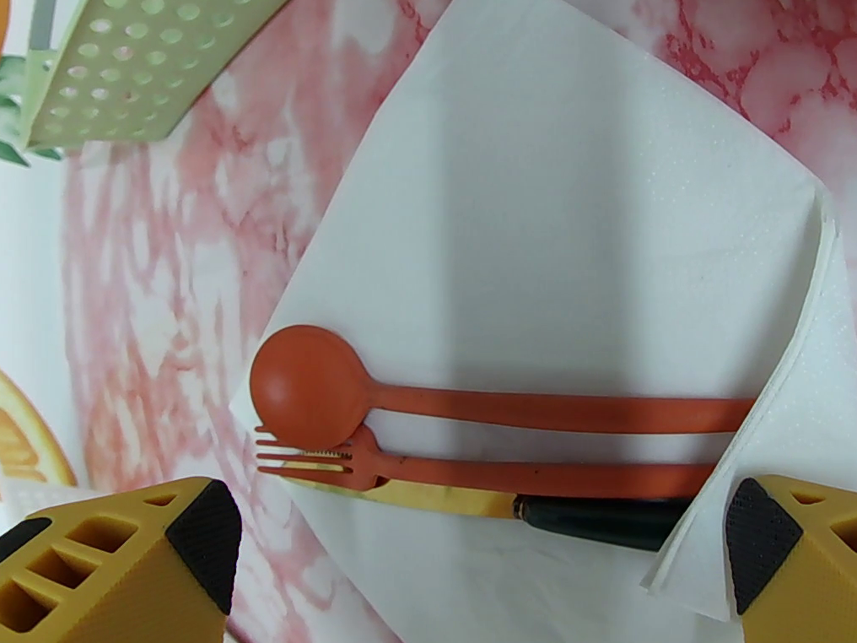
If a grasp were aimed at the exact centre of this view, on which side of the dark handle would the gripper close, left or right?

Left

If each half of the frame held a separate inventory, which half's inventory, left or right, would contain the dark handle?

Right

